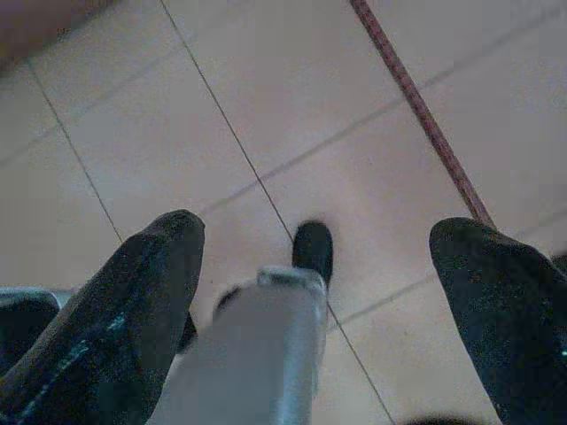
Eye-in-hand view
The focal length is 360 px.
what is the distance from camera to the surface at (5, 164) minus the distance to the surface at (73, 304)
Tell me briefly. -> The surface at (5, 164) is 662 millimetres farther back.
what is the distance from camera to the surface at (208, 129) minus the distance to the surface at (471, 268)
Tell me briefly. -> The surface at (208, 129) is 588 millimetres farther back.
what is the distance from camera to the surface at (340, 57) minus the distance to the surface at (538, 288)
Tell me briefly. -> The surface at (340, 57) is 569 millimetres farther back.
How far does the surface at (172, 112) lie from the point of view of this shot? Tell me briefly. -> Approximately 675 millimetres.
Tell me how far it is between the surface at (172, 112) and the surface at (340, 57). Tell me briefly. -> 323 millimetres
